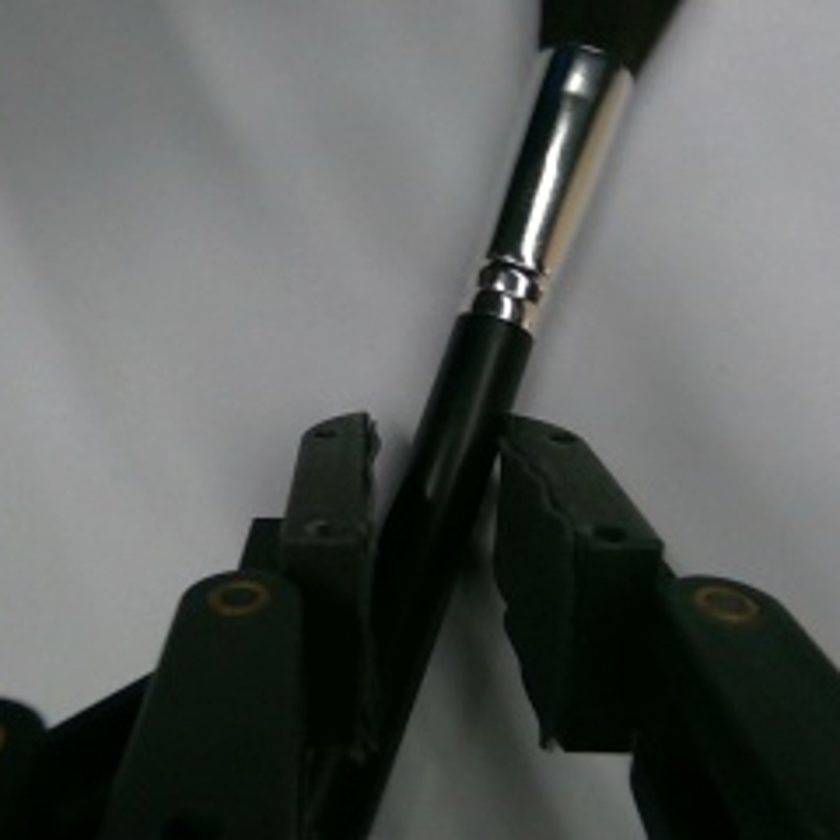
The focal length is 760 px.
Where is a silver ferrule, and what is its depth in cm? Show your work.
Location: (586, 85)
Opposite edges: (512, 174), (589, 198)
Size in the image = √((589 - 512)² + (198 - 174)²) = 81 px
Physical size ≈ 1.0 cm
Distance = focal length × physical size / size in the image = 760 × 1.0 / 81 = 9.4 cm
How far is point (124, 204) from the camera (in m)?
0.126
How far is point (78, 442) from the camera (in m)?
0.117
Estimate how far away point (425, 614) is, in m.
0.087
